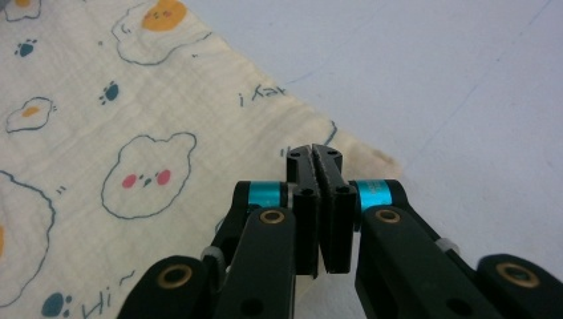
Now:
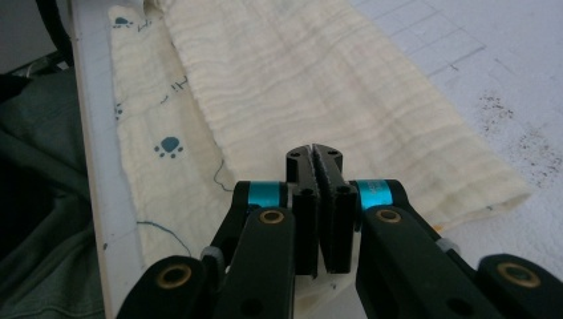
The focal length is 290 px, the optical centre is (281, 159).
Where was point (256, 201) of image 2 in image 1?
on the gripper
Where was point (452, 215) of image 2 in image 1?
out of view
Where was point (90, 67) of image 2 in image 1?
out of view
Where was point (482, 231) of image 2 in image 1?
out of view
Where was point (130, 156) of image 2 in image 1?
out of view
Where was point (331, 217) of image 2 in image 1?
on the gripper
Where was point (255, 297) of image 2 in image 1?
on the gripper
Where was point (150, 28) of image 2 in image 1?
out of view
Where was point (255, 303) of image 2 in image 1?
on the gripper
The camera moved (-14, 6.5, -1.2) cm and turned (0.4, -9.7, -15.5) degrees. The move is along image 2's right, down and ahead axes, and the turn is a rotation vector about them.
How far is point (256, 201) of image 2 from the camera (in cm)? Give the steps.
Same point in image 1: it moves with the camera, so can't triangulate
Depth: about 8.4 cm
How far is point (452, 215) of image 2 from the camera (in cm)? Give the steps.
Same point in image 1: out of view, so can't triangulate
Depth: about 12.6 cm
